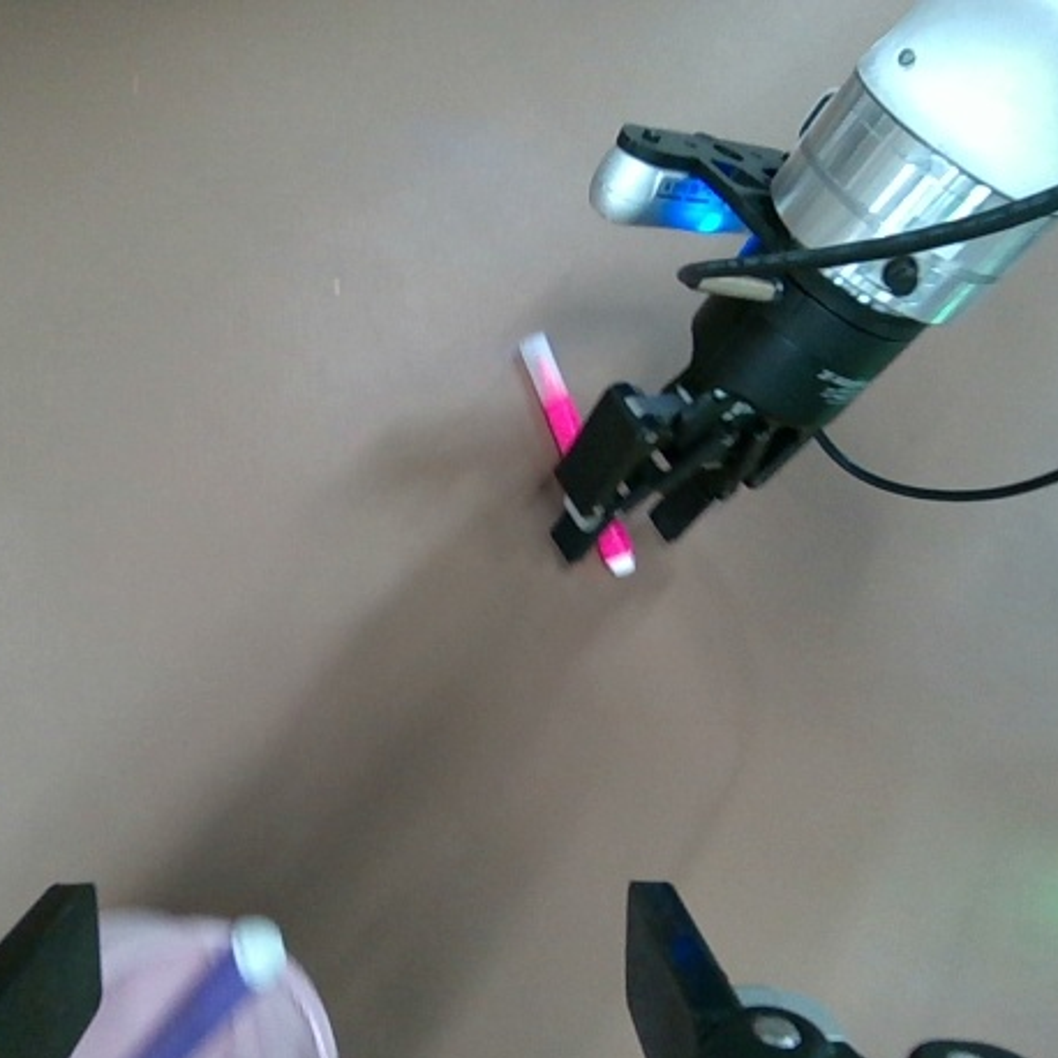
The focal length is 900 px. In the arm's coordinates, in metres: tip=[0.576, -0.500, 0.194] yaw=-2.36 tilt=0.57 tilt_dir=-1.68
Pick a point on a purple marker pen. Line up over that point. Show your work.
Purple marker pen: at (195, 1031)
Going straight down, the gripper lands at: (159, 855)
Error right in the picture: about -0.002 m
Error up in the picture: about -0.046 m
Picture right, in the arm's axes = (cos(yaw), sin(yaw)) = (cos(-2.36), sin(-2.36)) = (-0.710, -0.704)
Picture up, in the arm's axes = (-sin(yaw), cos(yaw)) = (0.704, -0.710)
Move = error right * picture right + error up * picture up = -0.002 * (-0.710, -0.704) + (-0.046) * (0.704, -0.710) = (-0.031, 0.034) m
New position = tip + move = (0.576, -0.500) + (-0.031, 0.034) = (0.545, -0.466) m
Length of the move = sqrt((-0.031)^2 + 0.034^2) = 0.046 m
Lined up to begin with (within 0.02 m)? 0.046 >= 0.02, so no
